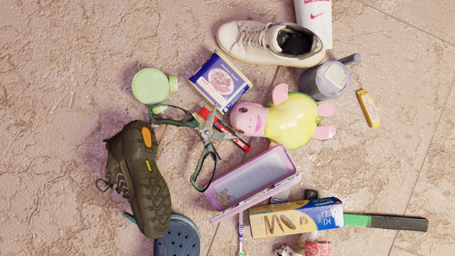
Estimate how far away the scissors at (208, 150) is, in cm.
70.3
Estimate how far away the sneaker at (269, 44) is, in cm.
68.2
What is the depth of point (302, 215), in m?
0.70
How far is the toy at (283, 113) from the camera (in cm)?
72.8
